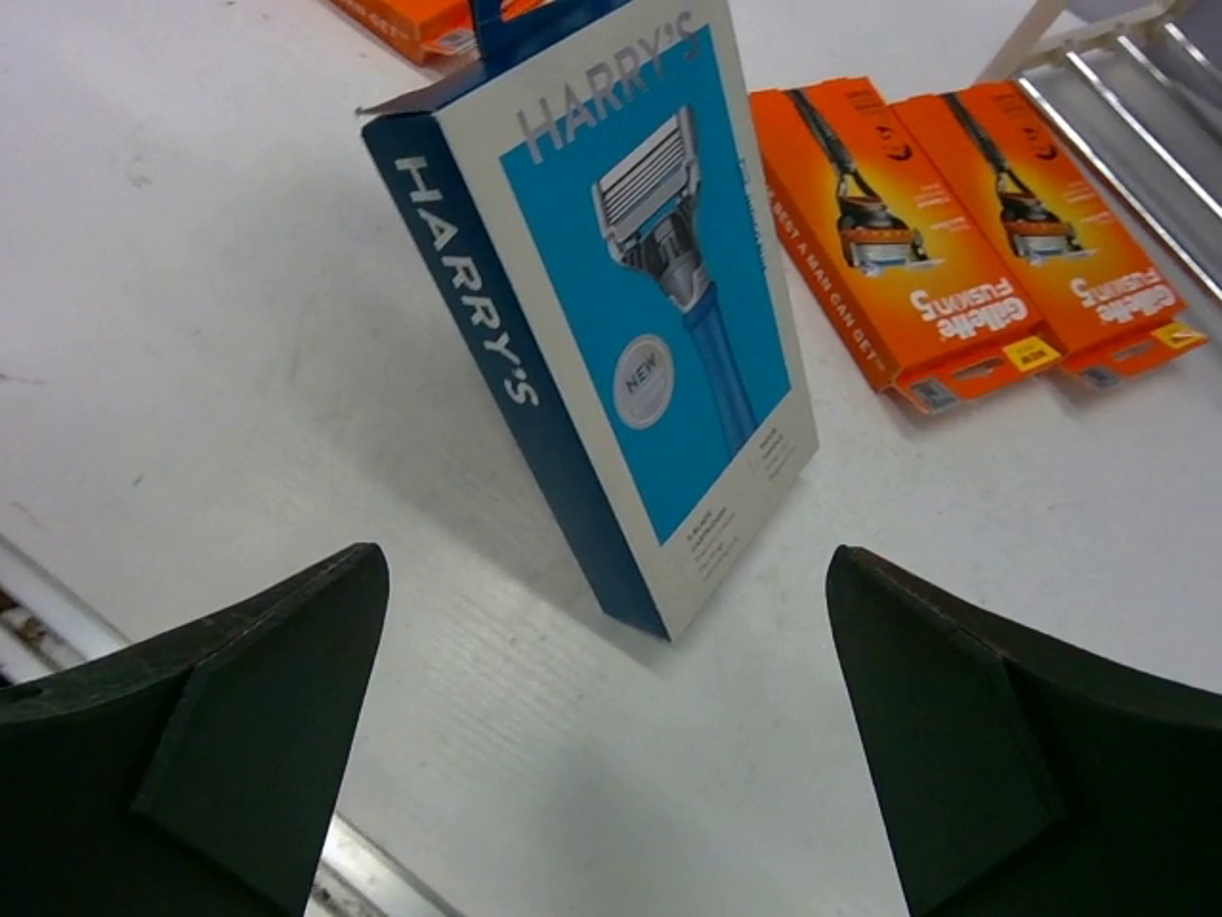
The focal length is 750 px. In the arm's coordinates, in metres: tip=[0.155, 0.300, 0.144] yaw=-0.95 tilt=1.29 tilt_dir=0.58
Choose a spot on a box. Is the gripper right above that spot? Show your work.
Box: at (575, 182)
Where the gripper would land: (535, 663)
Gap right in the image: about -0.006 m, after correcting for the viewing angle (in raw pixels, the point is right of the landing spot)
Gap up in the image: about 0.099 m
Image right, in the arm's axes = (cos(yaw), sin(yaw)) = (cos(-0.95), sin(-0.95)) = (0.582, -0.813)
Image up, in the arm's axes = (-sin(yaw), cos(yaw)) = (0.813, 0.582)
Move = gap right * image right + gap up * image up = -0.006 * (0.582, -0.813) + 0.099 * (0.813, 0.582) = (0.077, 0.062) m
New position = tip + move = (0.155, 0.300) + (0.077, 0.062) = (0.232, 0.362) m
Length of the move = sqrt(0.077^2 + 0.062^2) = 0.099 m
Lined up (within 0.02 m)? 0.099 >= 0.02, so no
